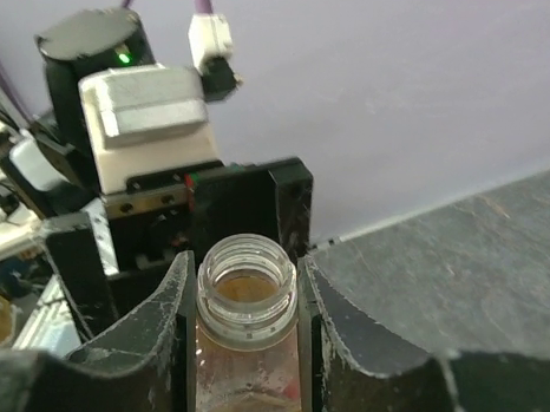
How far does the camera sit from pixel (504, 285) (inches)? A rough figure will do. It's about 22 inches away.
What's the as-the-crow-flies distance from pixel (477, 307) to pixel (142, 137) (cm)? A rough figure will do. I get 48 centimeters.
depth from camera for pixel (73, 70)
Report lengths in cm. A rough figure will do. Approximately 24 centimeters.
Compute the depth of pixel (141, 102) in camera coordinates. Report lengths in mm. Looks like 199 millimeters.
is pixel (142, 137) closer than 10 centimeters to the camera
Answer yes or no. No.
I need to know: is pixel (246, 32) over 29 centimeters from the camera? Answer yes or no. Yes.
